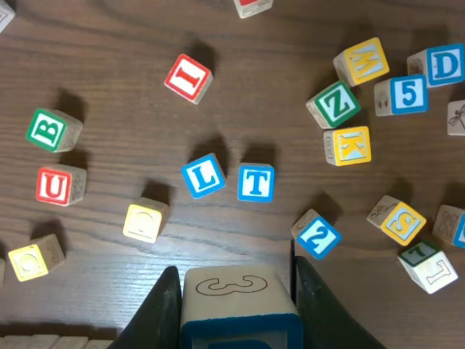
[request] Ignore everything else; how wide is the blue-faced cube at pixel [202, 174]?
[reply] 3.2 cm.
[request] Tell me the distance between the yellow-faced cube at pixel [146, 214] and the blue-faced cube at pixel [202, 174].
[reply] 6.2 cm.
[request] narrower than 1 cm, the yellow-faced cube at pixel [146, 214]? Reply YES or NO.
[reply] NO.
